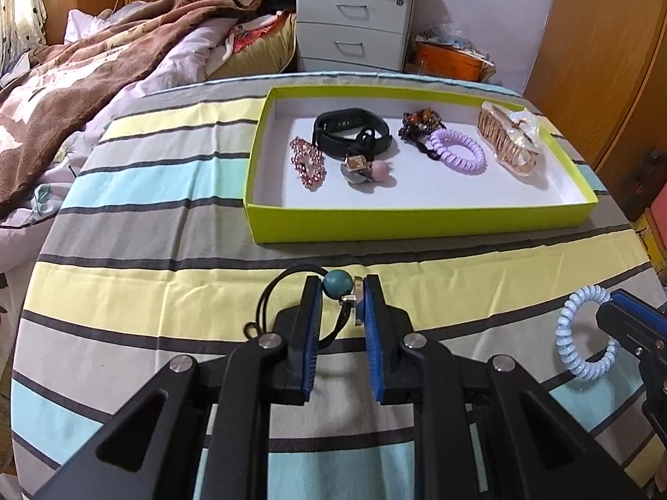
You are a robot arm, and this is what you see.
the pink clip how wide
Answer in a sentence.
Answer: To fit around the pink clip, the fingers should spread 2.5 cm.
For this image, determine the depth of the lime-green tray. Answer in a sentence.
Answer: The range from the camera to the lime-green tray is 16.6 cm.
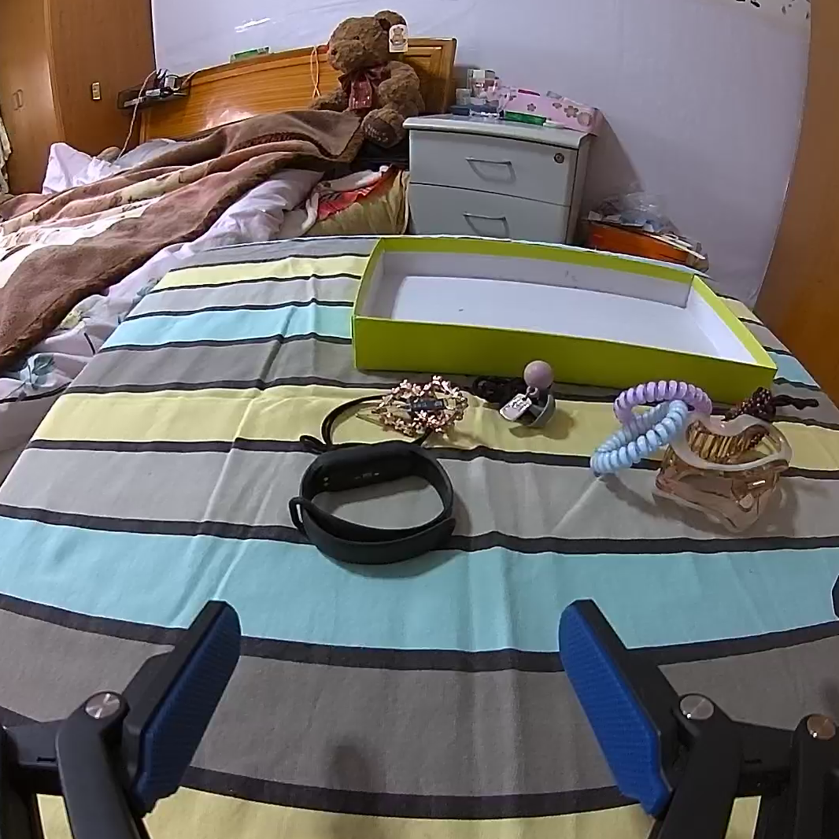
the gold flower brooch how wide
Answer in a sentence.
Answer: To fit around the gold flower brooch, the fingers should spread 3.7 cm.
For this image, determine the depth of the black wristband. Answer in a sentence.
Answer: The range from the camera to the black wristband is 20.7 cm.
